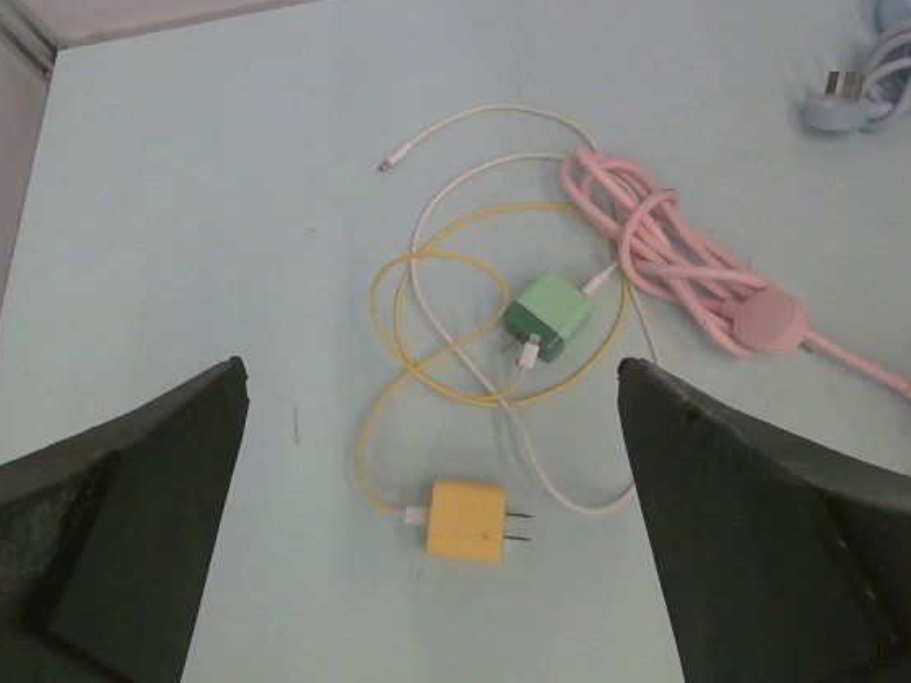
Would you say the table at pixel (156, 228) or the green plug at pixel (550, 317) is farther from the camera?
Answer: the table
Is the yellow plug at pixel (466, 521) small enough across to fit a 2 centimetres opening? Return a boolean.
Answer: false
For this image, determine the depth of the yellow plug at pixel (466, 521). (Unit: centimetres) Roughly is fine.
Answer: ~35 centimetres
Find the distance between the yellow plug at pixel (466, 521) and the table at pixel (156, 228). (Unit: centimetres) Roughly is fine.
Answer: ~33 centimetres
